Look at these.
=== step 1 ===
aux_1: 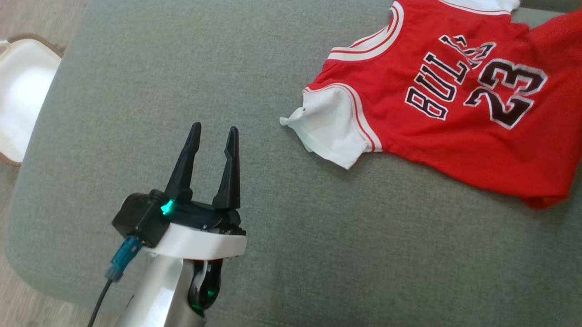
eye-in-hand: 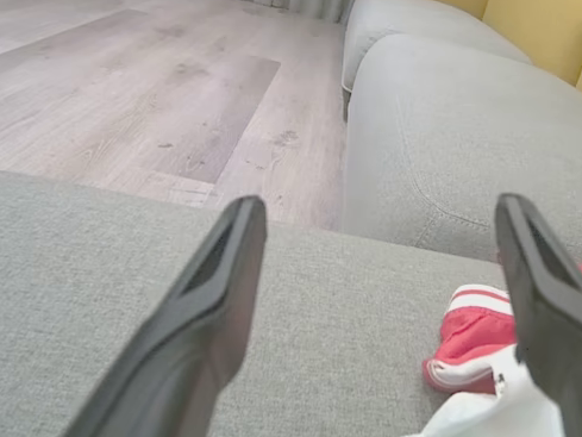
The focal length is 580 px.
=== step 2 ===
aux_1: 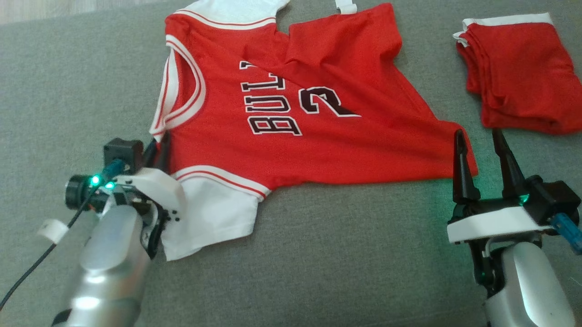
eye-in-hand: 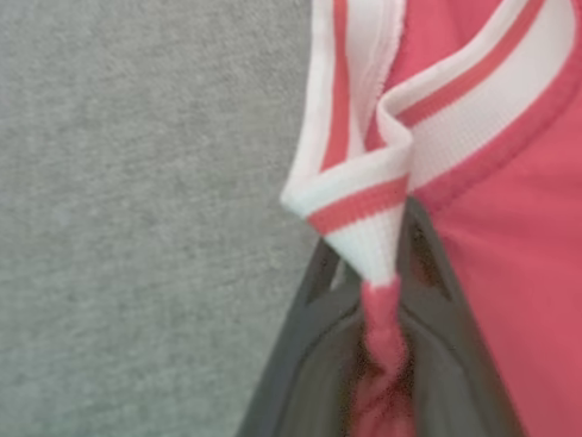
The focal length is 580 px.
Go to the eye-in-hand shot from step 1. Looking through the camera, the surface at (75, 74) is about 5.6 ft away.
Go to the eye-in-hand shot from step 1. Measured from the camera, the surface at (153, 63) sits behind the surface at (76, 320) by 5.4 ft.
